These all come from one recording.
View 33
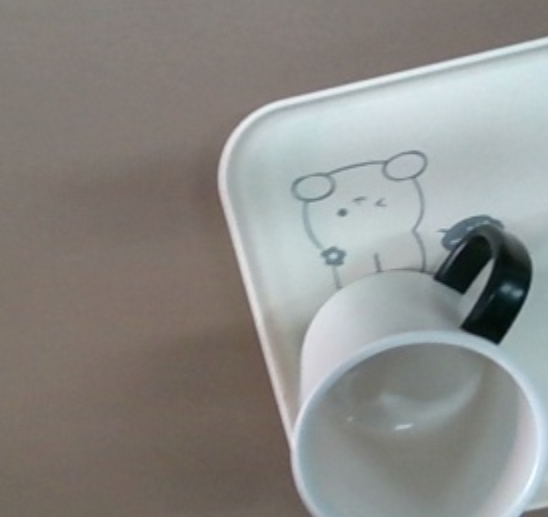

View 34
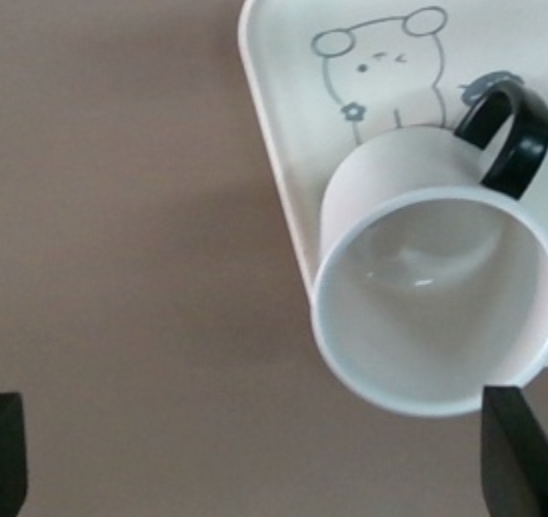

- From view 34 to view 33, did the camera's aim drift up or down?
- up
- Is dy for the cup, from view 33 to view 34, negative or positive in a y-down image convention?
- negative
